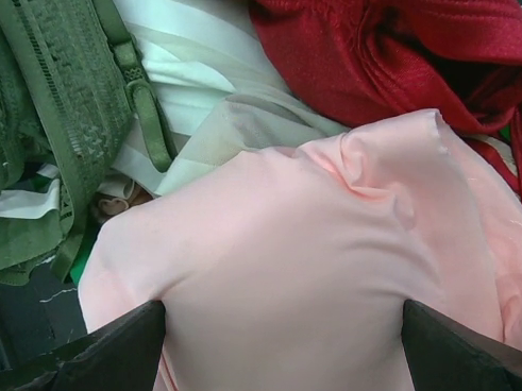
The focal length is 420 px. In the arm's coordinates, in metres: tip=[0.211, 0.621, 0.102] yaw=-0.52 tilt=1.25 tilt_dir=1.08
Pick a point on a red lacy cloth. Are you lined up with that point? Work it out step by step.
Red lacy cloth: pixel (367, 61)
Spot straight below the gripper: (280, 311)
Offset right in the image ≈ 0.033 m
Offset up in the image ≈ 0.065 m
Image right, in the arm's axes = (cos(yaw), sin(yaw)) = (cos(-0.52), sin(-0.52)) = (0.868, -0.497)
Image up, in the arm's axes = (-sin(yaw), cos(yaw)) = (0.497, 0.868)
Move = offset right × image right + offset up × image up = 0.033 × (0.868, -0.497) + 0.065 × (0.497, 0.868) = (0.061, 0.040) m
Goal = tip + move = (0.211, 0.621) + (0.061, 0.040) = (0.272, 0.661) m
Distance to move = √(0.061² + 0.040²) = 0.073 m
Lined up (within 0.02 m)? 0.073 ≥ 0.02, so no
